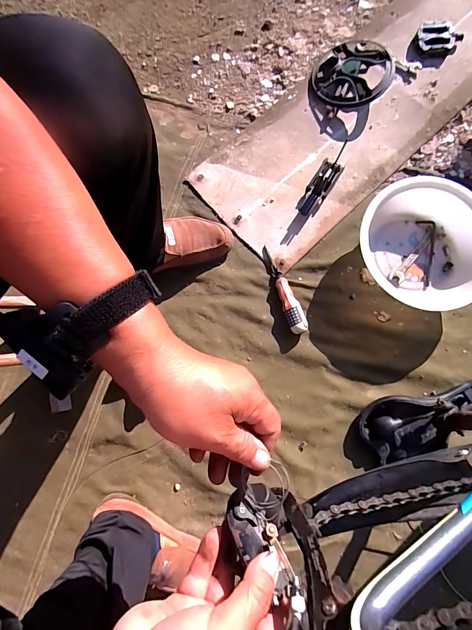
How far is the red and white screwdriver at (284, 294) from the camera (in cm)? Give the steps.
Opposite edges: (265, 246), (300, 335)
True size parallel to the image plane ~ 18.9 cm
Apparent size = sqrt((300 - 265)**2 + (335 - 246)**2) = 96 px
Focal length ~ 340 px
Depth = focal length * true size / apparent size = 340 * 18.9 / 96 = 66.9 cm
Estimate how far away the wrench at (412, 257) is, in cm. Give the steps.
Opposite edges: (431, 229), (389, 280)
True size parallel to the image plane ~ 13.2 cm
Apparent size = sqrt((431 - 389)**2 + (280 - 229)**2) = 66 px
Depth = focal length * true size / apparent size = 340 * 13.2 / 66 = 68.0 cm
